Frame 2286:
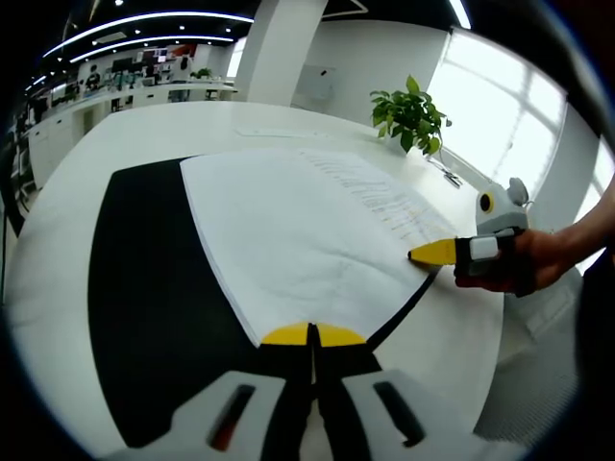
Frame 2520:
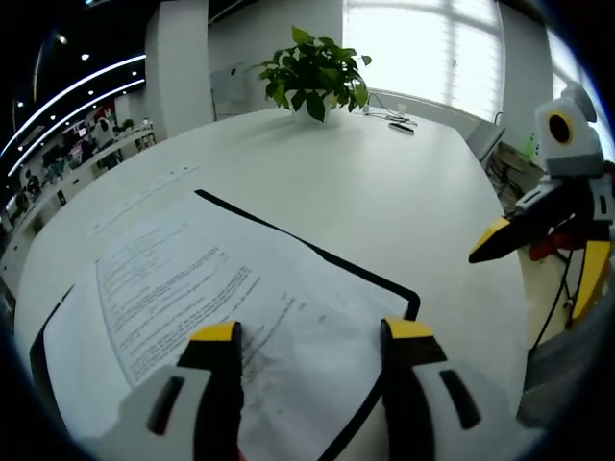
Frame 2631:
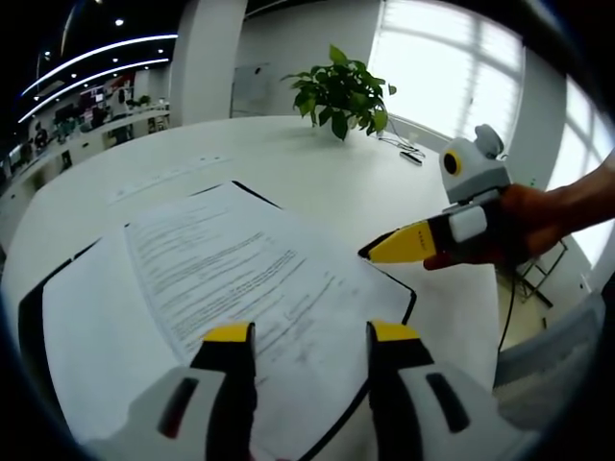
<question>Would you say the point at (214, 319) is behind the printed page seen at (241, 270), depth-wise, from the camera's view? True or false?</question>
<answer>false</answer>
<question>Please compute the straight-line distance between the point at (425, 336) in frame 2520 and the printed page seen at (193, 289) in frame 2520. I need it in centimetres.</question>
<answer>16.0 centimeters</answer>
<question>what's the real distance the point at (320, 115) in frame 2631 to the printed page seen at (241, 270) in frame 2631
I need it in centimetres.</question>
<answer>61.0 centimeters</answer>
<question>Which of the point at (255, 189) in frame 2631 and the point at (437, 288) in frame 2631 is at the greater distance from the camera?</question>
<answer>the point at (255, 189) in frame 2631</answer>
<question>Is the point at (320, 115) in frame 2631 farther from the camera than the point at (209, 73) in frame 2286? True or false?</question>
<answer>false</answer>
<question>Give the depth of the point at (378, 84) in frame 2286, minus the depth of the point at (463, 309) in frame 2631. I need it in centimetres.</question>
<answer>194.2 centimeters</answer>
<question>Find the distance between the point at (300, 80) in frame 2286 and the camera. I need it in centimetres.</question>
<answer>287.9 centimeters</answer>
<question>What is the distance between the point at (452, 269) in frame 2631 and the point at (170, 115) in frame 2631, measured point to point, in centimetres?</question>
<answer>323.5 centimeters</answer>
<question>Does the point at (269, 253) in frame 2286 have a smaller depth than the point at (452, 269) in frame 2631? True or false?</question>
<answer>true</answer>
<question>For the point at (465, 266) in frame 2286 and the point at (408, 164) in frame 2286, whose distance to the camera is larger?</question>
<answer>the point at (408, 164) in frame 2286</answer>
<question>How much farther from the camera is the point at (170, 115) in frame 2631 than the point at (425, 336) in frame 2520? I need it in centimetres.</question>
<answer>190.0 centimeters</answer>
